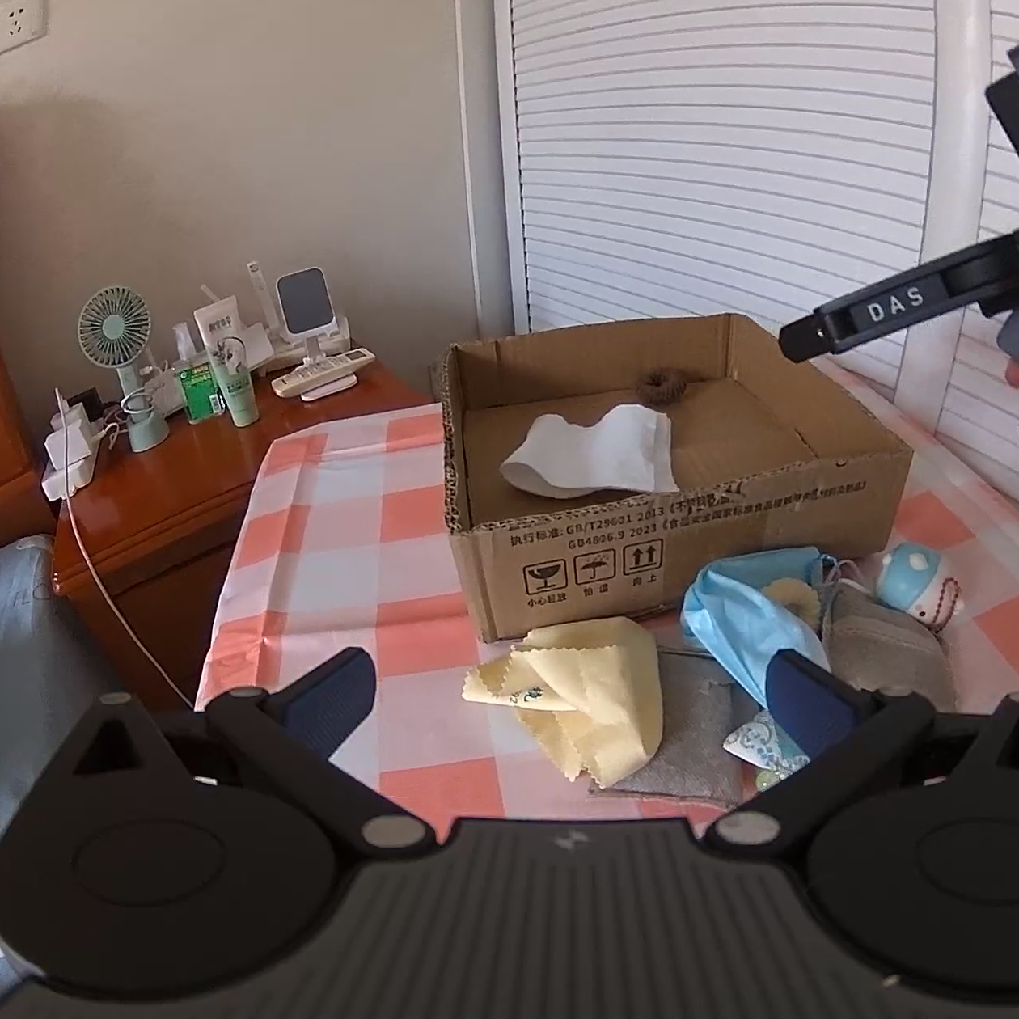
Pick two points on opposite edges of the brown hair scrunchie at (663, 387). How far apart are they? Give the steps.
Actual span ≈ 4.1 cm
Edges: (636, 389), (685, 389)
Span in pixels = 685 − 636 = 49 px
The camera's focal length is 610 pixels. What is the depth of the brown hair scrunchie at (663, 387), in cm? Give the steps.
Depth = focal length × actual span ÷ span in pixels = 610 × 4.1 ÷ 49 = 51.0 cm
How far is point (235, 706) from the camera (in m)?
0.081
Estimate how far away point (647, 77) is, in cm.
61.4
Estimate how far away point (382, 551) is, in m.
0.371
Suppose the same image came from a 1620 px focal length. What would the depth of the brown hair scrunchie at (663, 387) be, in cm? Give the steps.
Depth = focal length × actual span ÷ span in pixels = 1620 × 4.1 ÷ 49 = 135.6 cm
